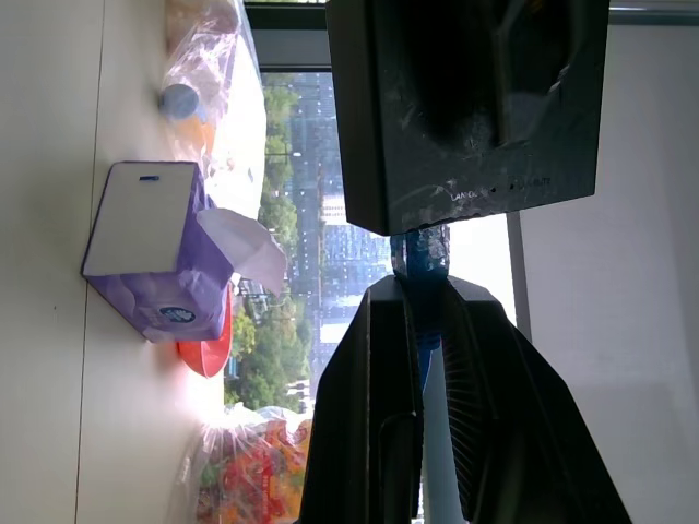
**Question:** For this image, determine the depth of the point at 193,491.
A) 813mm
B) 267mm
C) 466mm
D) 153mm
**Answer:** C

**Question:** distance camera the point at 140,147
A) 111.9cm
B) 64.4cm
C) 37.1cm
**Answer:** C

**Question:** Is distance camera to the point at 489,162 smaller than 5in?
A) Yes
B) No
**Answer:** A

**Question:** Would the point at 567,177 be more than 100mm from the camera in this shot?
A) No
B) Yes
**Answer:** A

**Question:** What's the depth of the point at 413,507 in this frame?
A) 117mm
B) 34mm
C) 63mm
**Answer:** C

